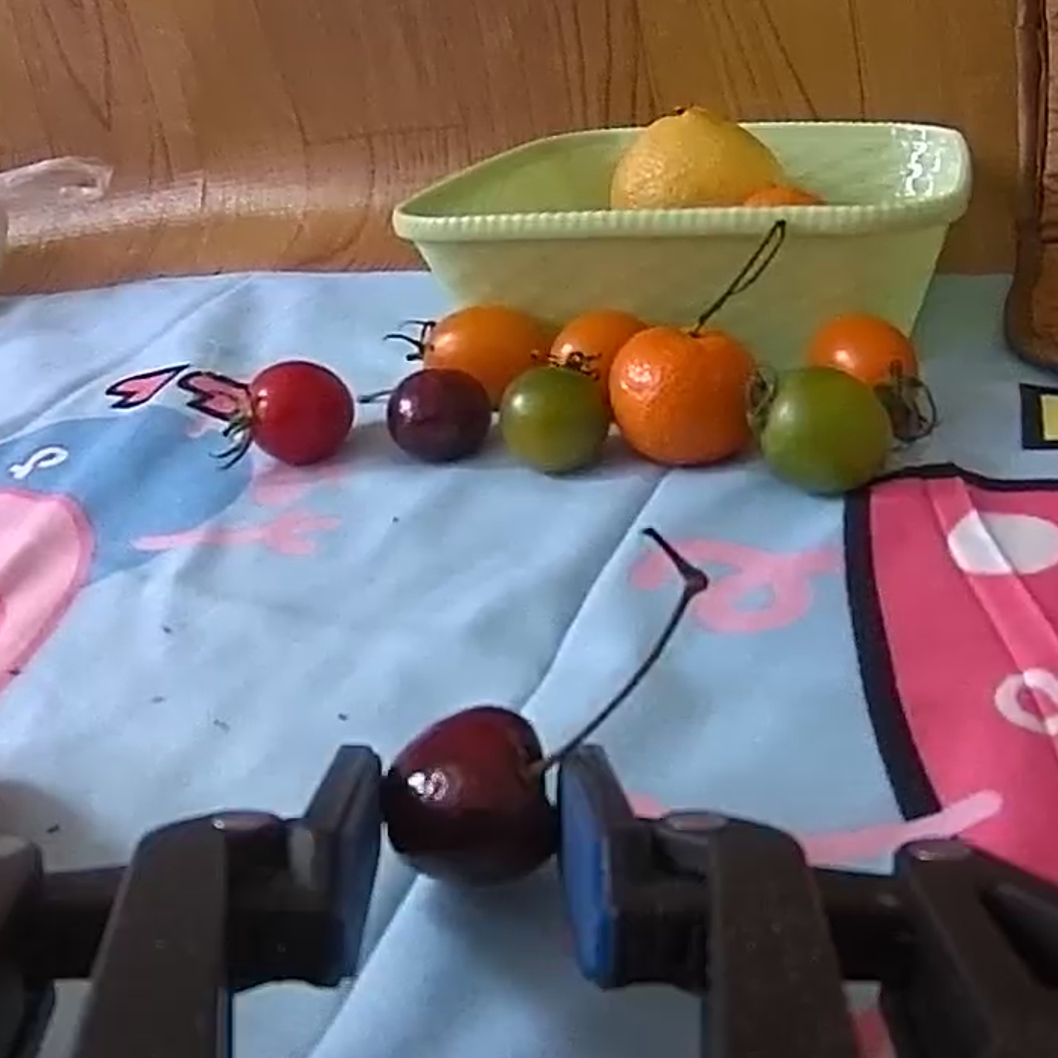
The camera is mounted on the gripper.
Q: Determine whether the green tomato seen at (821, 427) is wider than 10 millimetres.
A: Yes
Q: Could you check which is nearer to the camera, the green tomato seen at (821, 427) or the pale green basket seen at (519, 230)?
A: The green tomato
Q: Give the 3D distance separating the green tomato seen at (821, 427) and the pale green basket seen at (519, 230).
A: 10.7 centimetres
